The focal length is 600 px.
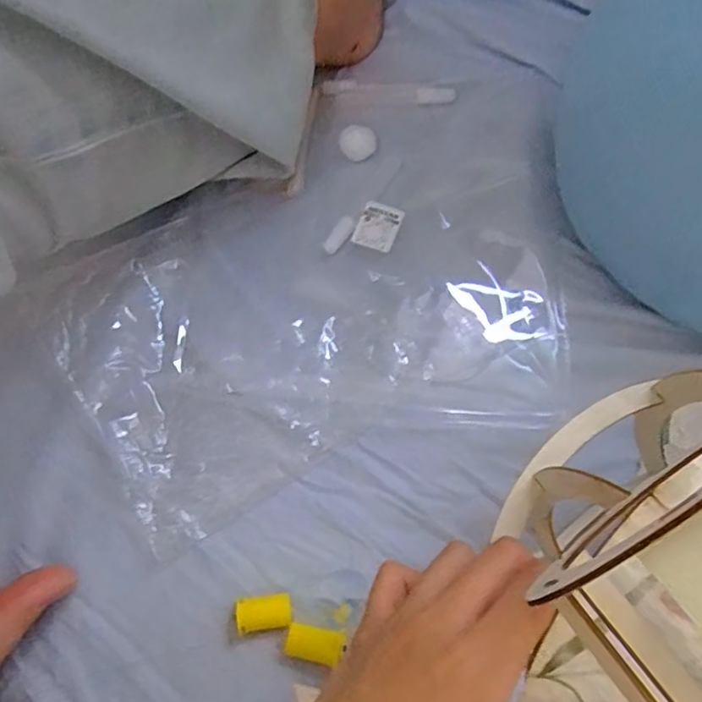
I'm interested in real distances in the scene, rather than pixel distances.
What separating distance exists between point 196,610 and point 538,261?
333 millimetres

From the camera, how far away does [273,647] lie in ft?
1.145

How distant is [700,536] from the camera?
0.450 ft

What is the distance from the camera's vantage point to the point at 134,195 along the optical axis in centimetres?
40.0

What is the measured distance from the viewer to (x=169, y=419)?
0.397 metres

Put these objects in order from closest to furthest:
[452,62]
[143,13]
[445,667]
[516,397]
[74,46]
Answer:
1. [445,667]
2. [74,46]
3. [143,13]
4. [516,397]
5. [452,62]

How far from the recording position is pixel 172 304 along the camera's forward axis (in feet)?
1.431

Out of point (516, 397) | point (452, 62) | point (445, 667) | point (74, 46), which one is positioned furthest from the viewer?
point (452, 62)

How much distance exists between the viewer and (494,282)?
0.438m

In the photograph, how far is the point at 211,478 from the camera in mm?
384

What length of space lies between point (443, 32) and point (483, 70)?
58mm

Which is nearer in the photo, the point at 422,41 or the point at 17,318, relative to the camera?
the point at 17,318

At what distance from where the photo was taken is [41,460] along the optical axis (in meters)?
0.392

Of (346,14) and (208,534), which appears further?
(346,14)

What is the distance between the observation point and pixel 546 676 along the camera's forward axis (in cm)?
23.6

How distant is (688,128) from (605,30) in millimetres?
105

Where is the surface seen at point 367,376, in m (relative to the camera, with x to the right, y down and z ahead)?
(0.011, 0.018, 0.413)

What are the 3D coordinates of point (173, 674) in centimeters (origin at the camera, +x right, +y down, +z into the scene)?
(-10.2, 18.7, 34.8)

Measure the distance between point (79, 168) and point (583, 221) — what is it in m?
0.348

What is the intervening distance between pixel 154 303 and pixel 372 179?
0.192m

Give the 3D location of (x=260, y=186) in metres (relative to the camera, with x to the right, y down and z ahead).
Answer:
(-0.070, -0.127, 0.466)

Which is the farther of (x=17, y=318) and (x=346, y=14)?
(x=346, y=14)

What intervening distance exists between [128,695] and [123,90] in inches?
13.57
